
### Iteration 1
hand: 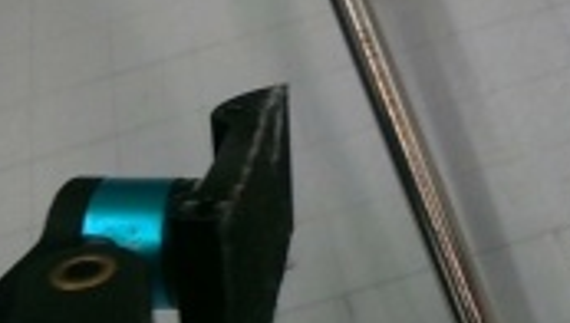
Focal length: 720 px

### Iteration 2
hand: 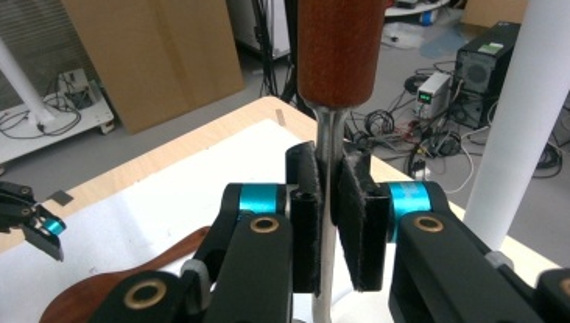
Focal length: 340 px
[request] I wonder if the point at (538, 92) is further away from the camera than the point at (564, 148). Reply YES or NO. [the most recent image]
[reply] NO
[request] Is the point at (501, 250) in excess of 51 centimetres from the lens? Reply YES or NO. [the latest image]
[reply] NO
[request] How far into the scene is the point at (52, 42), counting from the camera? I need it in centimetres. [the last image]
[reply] The camera is 207.4 centimetres from the point at (52, 42).
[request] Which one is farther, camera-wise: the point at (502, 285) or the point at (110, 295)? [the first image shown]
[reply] Looks like the point at (502, 285).
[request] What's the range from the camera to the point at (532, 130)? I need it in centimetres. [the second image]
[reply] Roughly 11.4 centimetres from the viewpoint.
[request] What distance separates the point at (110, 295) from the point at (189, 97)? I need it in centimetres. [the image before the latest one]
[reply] 12.9 centimetres
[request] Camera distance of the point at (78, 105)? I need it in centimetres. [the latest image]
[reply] Roughly 200.3 centimetres.
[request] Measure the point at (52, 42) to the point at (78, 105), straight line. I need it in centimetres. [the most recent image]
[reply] Approximately 45.4 centimetres.
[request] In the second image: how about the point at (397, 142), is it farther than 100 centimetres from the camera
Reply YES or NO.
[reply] YES
